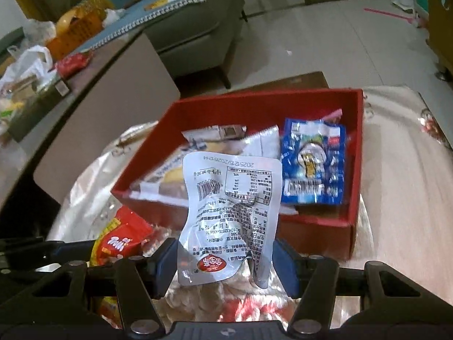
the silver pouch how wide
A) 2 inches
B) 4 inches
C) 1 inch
A
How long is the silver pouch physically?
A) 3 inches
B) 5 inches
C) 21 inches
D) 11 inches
A
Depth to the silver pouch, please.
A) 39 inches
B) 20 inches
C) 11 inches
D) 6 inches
D
